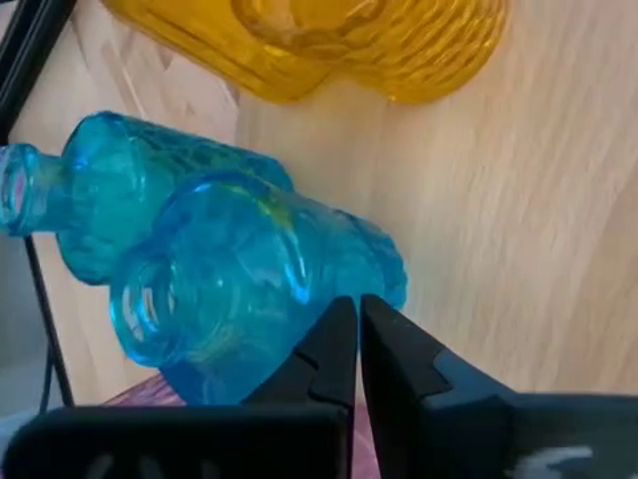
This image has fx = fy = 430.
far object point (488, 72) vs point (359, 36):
point (488, 72)
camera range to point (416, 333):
0.081 meters
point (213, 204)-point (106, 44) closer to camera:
point (213, 204)
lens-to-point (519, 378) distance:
0.146 meters
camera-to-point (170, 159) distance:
0.149 meters
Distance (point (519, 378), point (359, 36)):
0.120 meters
